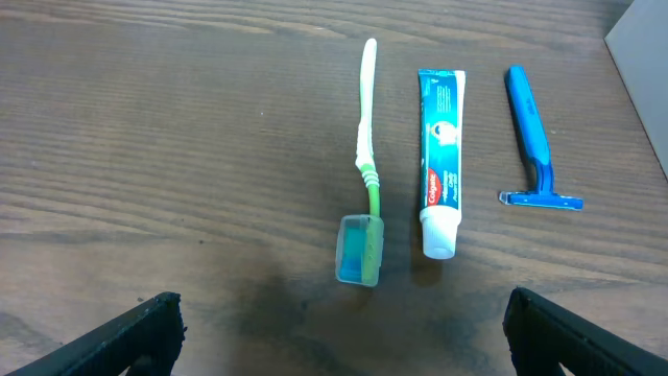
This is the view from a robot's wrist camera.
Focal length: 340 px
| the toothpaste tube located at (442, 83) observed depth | 233 mm |
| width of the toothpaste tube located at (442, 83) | 22 mm |
